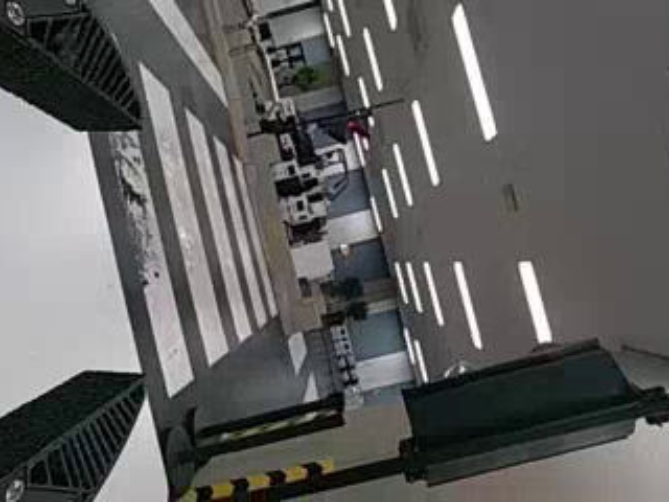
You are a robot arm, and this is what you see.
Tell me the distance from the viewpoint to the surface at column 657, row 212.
approximately 239.0 cm

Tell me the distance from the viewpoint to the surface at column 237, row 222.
approximately 519.0 cm

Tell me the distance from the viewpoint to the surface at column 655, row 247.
approximately 246.7 cm

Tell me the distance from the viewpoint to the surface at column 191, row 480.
approximately 232.9 cm

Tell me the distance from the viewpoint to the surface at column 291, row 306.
approximately 701.5 cm

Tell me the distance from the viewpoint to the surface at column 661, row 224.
approximately 237.6 cm

